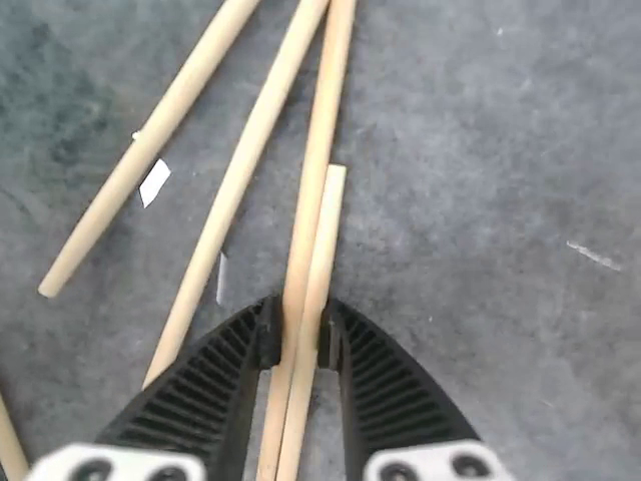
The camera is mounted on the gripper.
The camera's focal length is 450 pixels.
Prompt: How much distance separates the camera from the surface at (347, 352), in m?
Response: 0.100 meters

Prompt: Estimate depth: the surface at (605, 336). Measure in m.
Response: 0.122 meters

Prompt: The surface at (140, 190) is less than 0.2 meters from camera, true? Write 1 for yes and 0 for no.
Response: 1

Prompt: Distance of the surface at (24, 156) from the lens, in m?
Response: 0.108 meters

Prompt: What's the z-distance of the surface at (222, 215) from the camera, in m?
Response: 0.111 meters

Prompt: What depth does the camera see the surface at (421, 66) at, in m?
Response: 0.102 meters

